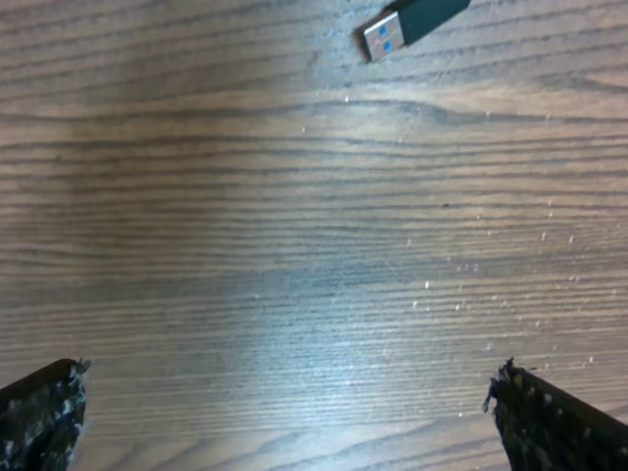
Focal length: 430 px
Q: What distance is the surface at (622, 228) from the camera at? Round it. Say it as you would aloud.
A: Seven inches
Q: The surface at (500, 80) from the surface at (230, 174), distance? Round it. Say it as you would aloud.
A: Four inches
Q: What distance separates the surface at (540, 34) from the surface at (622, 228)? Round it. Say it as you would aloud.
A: Four inches
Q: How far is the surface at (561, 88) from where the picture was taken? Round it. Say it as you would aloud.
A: Six inches
